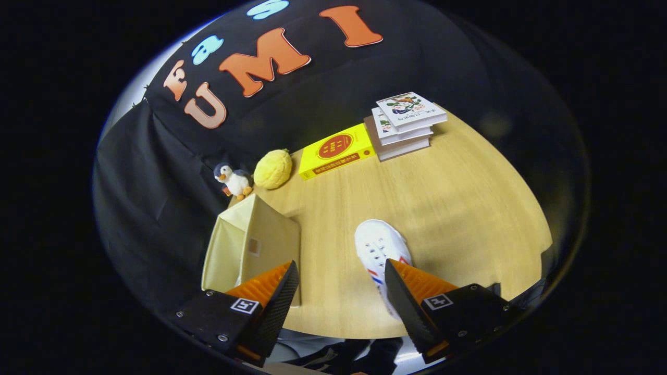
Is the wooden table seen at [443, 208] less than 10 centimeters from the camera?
no
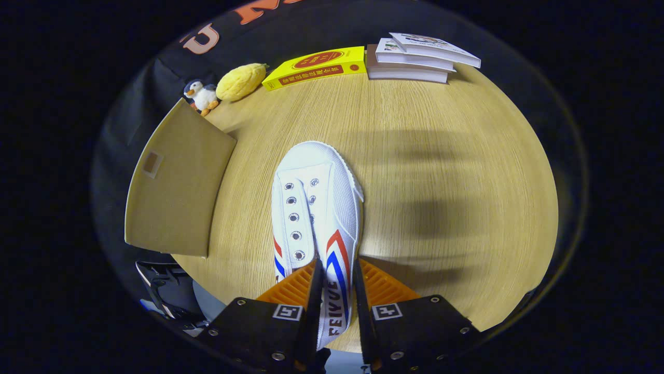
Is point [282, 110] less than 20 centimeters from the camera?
no
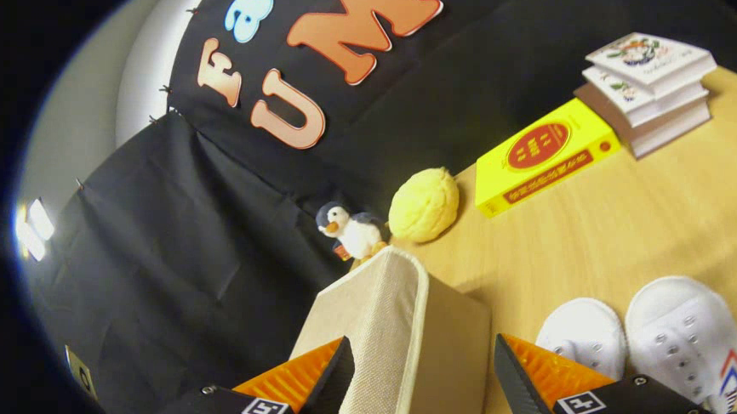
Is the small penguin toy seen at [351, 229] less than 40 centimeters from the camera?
no
